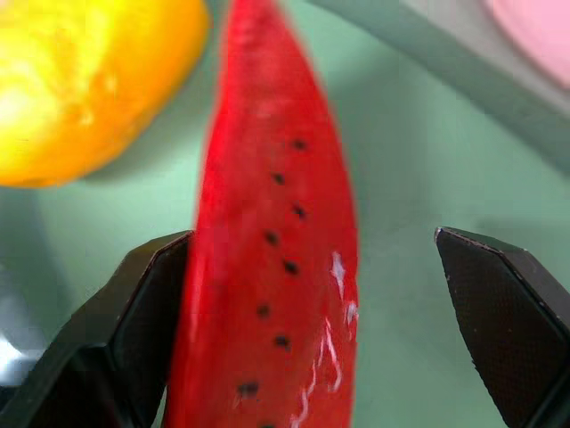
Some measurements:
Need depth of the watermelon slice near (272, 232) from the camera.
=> 0.076 m.
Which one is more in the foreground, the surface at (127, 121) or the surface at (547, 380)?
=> The surface at (547, 380).
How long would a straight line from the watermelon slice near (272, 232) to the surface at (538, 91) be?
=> 0.110 m.
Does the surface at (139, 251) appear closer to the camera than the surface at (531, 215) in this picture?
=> Yes.
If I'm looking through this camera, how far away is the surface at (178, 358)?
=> 0.067 m.
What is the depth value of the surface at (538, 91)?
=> 0.119 m.
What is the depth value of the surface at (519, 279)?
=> 0.067 m.
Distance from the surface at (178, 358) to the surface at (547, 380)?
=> 0.066 m.
